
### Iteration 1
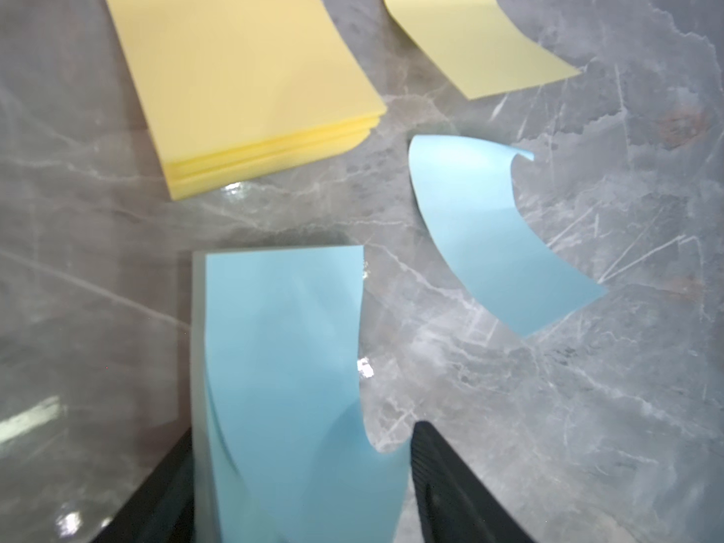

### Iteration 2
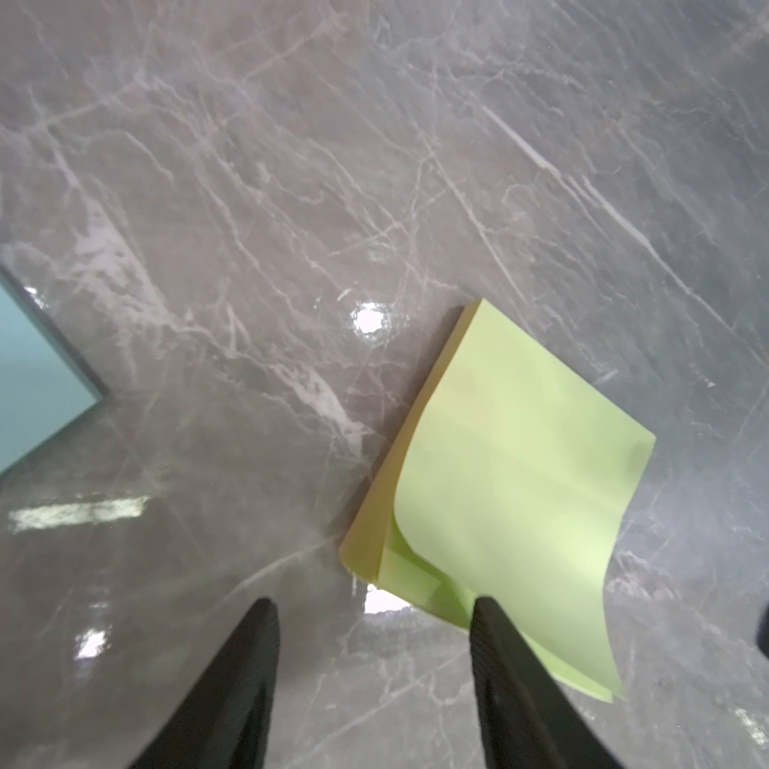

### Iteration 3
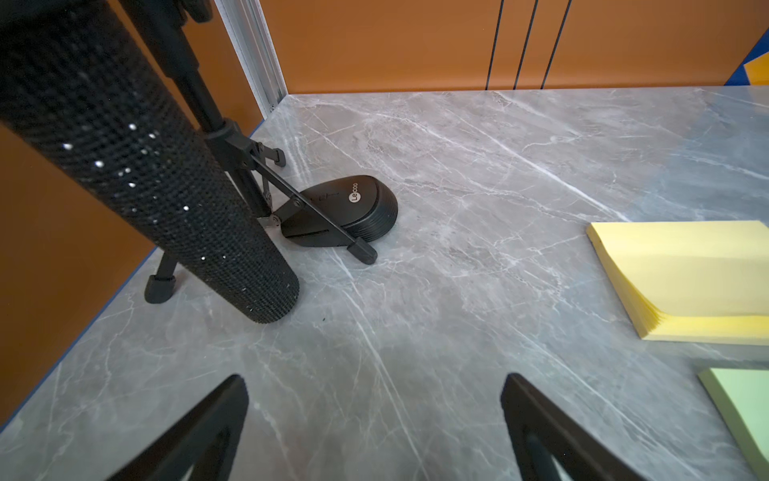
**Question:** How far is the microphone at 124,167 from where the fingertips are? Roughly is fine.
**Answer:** Measured from the fingertips, the microphone at 124,167 is 0.11 meters away.

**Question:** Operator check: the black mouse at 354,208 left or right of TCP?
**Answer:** Horizontally, the black mouse at 354,208 is offset from the gripper to the left.

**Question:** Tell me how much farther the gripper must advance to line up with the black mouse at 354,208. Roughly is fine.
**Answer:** The along-axis distance from the fingertips to the black mouse at 354,208 works out to 0.13 meters.

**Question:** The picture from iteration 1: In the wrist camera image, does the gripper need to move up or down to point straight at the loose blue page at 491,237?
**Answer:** To line up on the loose blue page at 491,237, the camera view shows the gripper should go up.

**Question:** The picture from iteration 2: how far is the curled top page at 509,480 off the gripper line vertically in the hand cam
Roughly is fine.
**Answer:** The up/down offset of the curled top page at 509,480 from the tool axis, in the gripper's frame, is 0.01 meters up.

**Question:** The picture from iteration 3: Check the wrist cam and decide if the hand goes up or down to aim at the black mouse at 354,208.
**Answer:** To be aimed dead at the black mouse at 354,208, I should move in my camera view up.

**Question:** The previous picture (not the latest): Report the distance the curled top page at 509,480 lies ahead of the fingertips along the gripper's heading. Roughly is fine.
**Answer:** Depth-wise, along the approach, the curled top page at 509,480 lies in front of the fingers by 0.03 meters.

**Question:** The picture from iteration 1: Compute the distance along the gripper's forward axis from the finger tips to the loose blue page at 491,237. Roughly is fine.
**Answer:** In the gripper's forward direction, the gap from the tips to the loose blue page at 491,237 measures 0.06 meters.

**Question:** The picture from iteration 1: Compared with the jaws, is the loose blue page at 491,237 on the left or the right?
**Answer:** Aligning the TCP with the loose blue page at 491,237 requires a shift to the right.

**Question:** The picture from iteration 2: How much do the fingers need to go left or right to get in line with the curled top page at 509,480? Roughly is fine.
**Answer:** I need to move sideways to line up with the curled top page at 509,480, and the move is 0.04 meters to the right.

